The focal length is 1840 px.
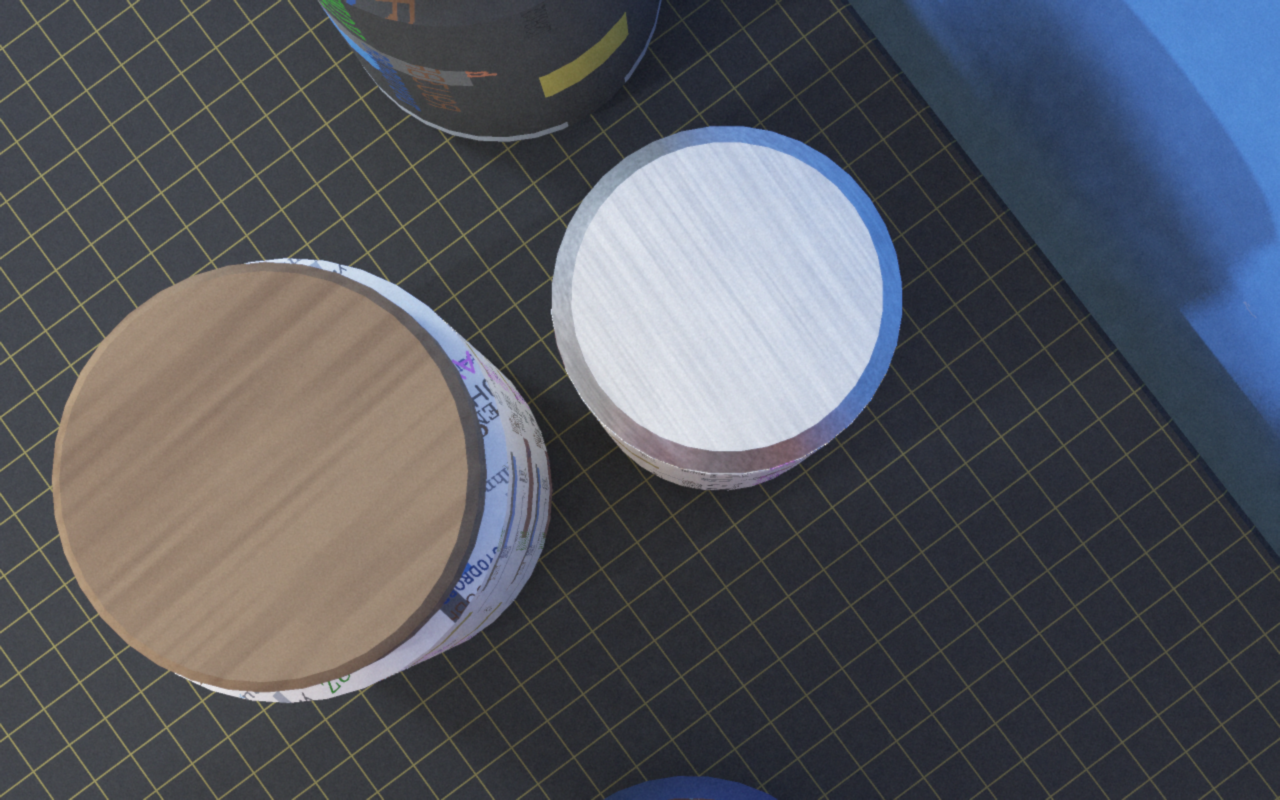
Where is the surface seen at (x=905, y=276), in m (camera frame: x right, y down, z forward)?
(0.067, -0.031, 0.465)

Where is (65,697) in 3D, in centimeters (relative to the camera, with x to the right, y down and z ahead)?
(-14.4, 7.5, 46.2)

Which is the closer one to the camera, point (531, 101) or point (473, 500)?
point (473, 500)

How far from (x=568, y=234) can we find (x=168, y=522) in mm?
90

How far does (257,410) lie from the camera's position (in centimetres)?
32.9

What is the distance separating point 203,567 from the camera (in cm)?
32.7

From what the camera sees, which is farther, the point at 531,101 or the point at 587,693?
the point at 587,693

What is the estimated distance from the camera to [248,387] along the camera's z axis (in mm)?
330

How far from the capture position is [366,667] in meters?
0.342

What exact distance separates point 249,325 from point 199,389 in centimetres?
1.4

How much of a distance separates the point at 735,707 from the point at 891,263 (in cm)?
15.4

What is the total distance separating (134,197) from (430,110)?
0.283ft

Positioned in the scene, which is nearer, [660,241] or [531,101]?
[660,241]

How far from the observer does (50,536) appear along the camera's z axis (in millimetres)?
465

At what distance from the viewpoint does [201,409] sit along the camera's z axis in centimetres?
33.0

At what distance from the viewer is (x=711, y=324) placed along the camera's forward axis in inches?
13.47

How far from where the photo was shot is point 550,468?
18.24 inches
